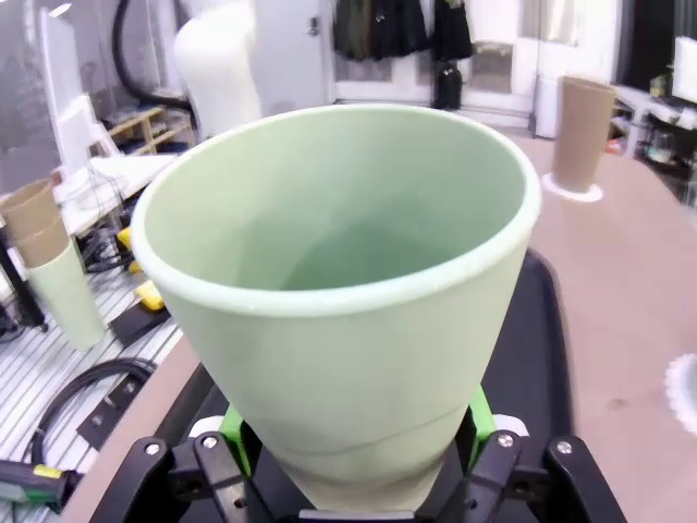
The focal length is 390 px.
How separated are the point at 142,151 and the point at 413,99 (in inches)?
93.90

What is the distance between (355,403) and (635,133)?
275.3 centimetres

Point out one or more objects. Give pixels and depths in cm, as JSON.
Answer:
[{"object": "held cup", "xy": [349, 295], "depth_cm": 5.6}, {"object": "brown cup", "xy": [579, 133], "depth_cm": 43.8}]

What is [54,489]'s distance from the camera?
0.280 metres

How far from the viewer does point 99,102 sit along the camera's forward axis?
2.554m

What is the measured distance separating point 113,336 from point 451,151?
0.585m

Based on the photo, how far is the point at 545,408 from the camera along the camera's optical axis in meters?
0.239

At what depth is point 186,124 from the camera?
2952 mm

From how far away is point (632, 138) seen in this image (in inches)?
78.18

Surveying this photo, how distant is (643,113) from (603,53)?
1406mm

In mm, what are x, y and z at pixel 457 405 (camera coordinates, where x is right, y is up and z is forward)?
(27, -34, 93)

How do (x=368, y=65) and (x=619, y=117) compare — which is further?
(x=368, y=65)

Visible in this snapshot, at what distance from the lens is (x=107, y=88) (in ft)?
8.433

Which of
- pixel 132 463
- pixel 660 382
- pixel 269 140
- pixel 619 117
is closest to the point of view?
pixel 132 463

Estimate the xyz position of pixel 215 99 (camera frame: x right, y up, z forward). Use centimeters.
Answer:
(-20.9, 26.5, 54.5)

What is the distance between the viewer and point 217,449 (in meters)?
0.101

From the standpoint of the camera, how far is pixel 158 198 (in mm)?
84
